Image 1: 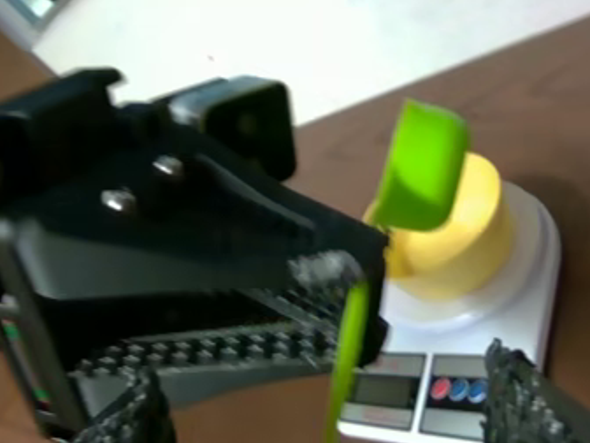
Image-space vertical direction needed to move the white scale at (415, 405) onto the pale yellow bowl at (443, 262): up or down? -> Up.
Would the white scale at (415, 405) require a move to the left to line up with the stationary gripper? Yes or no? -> Yes.
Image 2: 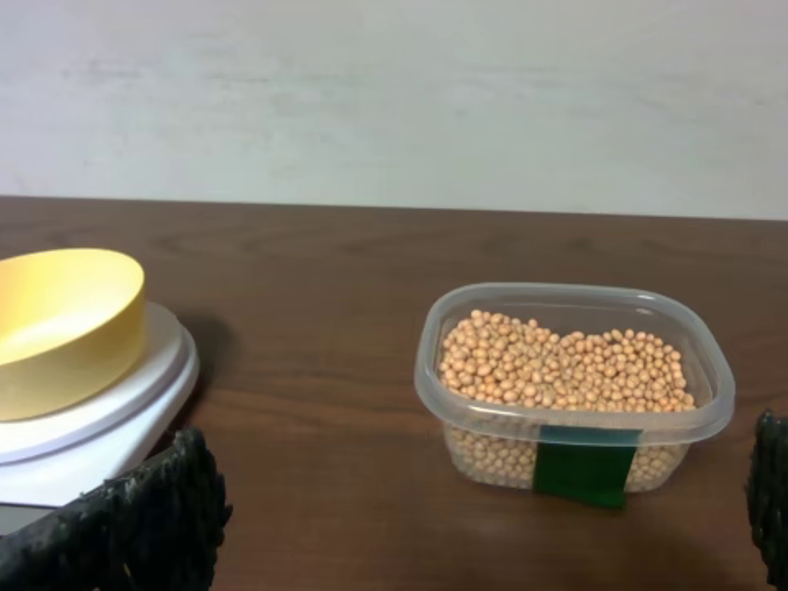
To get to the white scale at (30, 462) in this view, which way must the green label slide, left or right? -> Left.
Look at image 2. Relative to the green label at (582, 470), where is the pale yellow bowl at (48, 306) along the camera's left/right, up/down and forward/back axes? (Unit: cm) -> 32 cm to the left; 8 cm up; 6 cm forward.
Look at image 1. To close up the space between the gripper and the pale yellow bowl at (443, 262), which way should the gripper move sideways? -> Right.
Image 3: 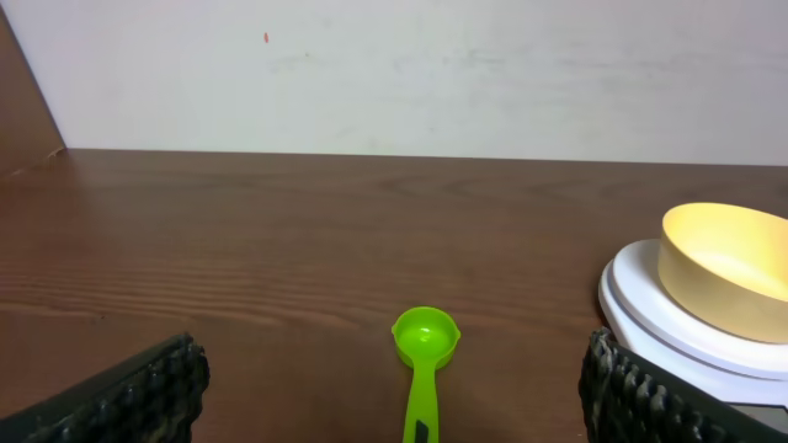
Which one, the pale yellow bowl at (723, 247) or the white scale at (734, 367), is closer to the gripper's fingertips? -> The white scale.
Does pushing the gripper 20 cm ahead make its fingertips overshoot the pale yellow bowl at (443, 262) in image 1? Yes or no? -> No.
